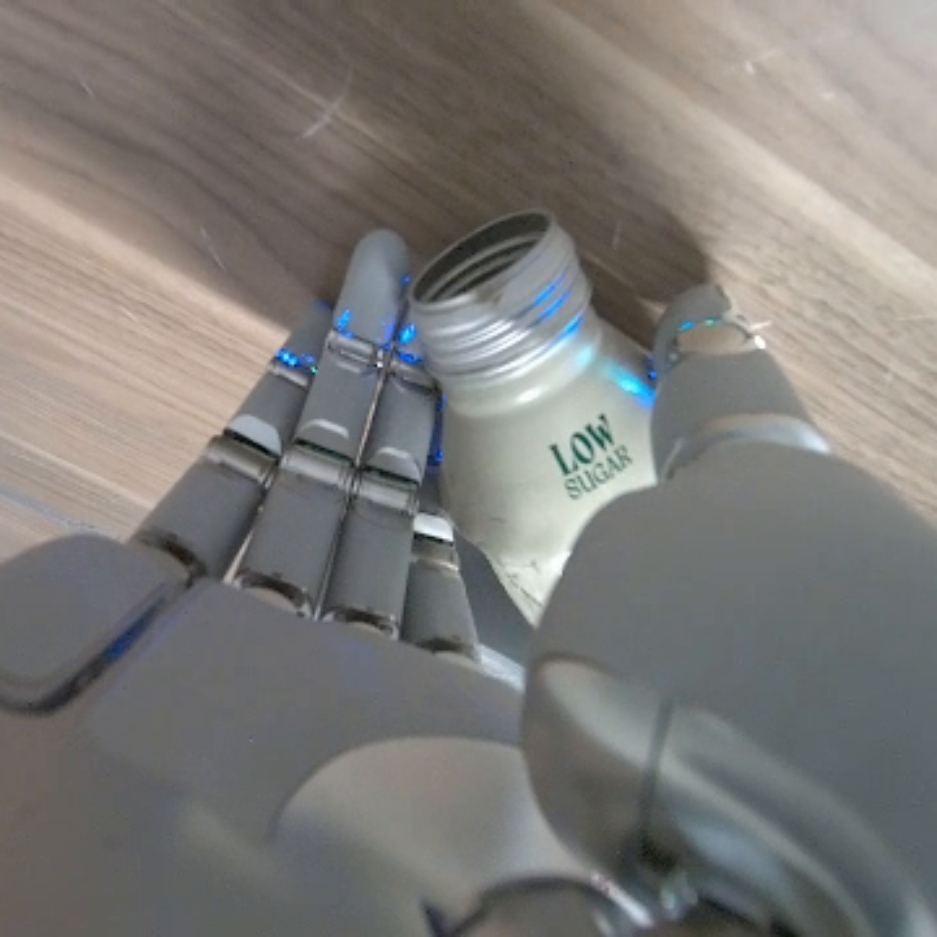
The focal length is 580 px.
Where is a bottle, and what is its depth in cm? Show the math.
Location: (545, 376)
Edges: (440, 467), (634, 342)
Apparent span = √((634 − 440)² + (467 − 342)²) = 231 px
Actual span ≈ 4.4 cm
Distance from the camera = focal length × actual span ÷ apparent span = 580 × 4.4 ÷ 231 = 11.0 cm
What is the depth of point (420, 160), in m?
0.11
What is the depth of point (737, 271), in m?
0.11
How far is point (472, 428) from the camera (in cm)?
11.6
